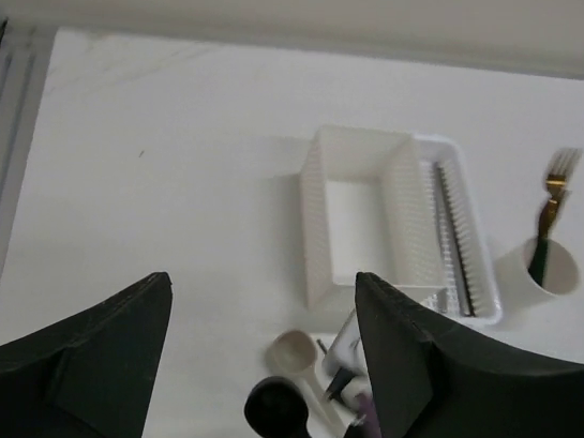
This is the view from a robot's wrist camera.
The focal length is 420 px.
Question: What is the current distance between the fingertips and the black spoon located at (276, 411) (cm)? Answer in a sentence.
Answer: The black spoon located at (276, 411) sits 20 cm from the gripper's fingertips.

